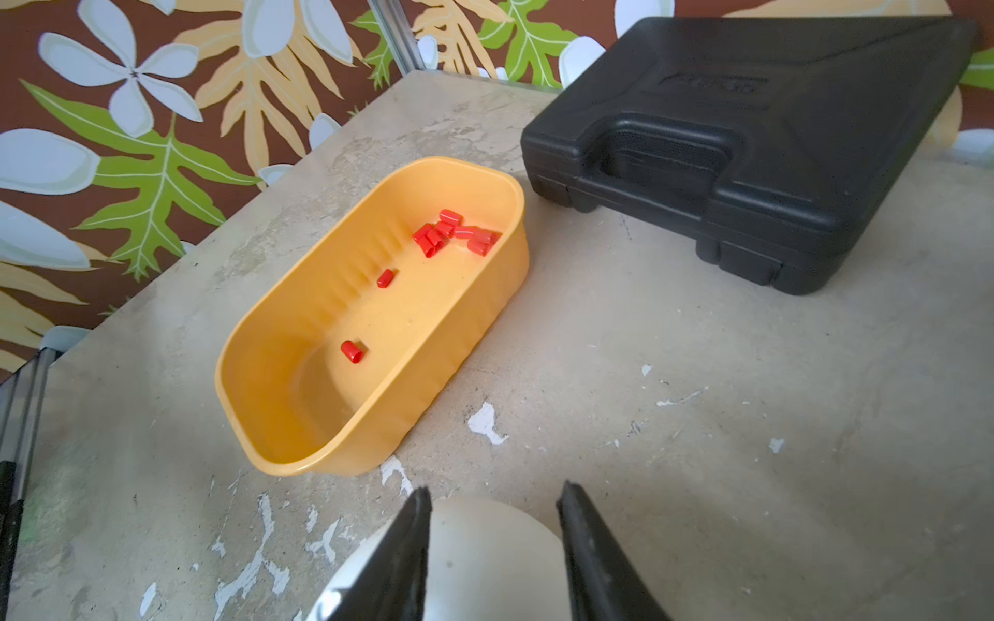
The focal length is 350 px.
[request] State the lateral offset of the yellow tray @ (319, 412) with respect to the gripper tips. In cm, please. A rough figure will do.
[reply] Around 15 centimeters left.
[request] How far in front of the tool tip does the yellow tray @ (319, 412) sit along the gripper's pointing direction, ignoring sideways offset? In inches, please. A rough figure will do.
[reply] 6 inches forward.
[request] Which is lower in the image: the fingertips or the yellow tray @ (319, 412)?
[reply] In the image, the fingertips appear lower than the yellow tray @ (319, 412).
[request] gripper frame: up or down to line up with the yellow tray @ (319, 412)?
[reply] Go down.
